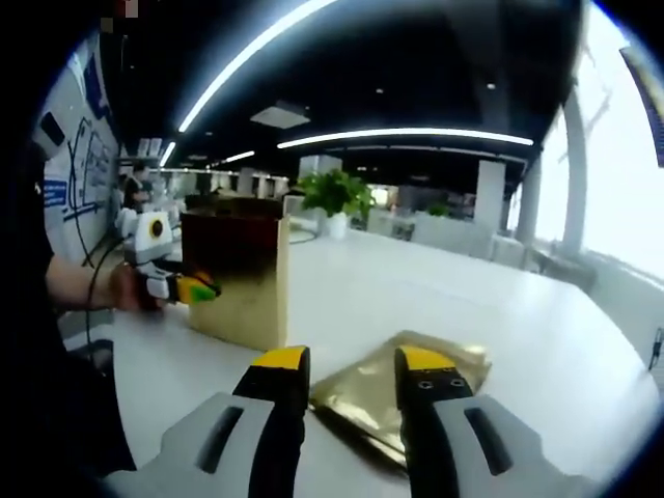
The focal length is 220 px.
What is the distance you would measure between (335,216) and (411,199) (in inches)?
192.50

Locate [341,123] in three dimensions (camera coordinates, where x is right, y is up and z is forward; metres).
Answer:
(-0.144, 2.630, 4.078)

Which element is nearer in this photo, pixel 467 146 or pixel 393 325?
pixel 393 325

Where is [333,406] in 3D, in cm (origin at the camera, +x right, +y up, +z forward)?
(-1.2, -12.6, 14.4)

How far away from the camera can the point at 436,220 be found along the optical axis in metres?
1.19

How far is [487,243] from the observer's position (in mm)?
989

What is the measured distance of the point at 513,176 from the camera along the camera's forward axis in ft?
15.11

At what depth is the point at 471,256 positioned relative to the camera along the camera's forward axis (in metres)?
1.03

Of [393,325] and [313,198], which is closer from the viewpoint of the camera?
[393,325]

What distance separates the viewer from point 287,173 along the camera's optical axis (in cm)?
579.5

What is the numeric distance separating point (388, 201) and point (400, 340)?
18.338 ft

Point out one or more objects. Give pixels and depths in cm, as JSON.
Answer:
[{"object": "mask box", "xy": [240, 272], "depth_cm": 19.8}, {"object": "mask packet", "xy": [367, 389], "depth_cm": 16.4}, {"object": "bench", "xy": [488, 310], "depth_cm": 39.0}, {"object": "potted plant", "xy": [334, 200], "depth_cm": 93.6}]

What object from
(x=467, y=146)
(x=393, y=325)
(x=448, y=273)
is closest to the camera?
(x=393, y=325)

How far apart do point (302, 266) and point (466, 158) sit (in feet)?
19.76

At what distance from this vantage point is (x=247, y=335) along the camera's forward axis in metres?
0.21

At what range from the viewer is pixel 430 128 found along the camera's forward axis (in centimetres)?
356.4

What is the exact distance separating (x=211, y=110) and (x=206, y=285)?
4770mm

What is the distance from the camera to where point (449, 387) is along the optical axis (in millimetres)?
66
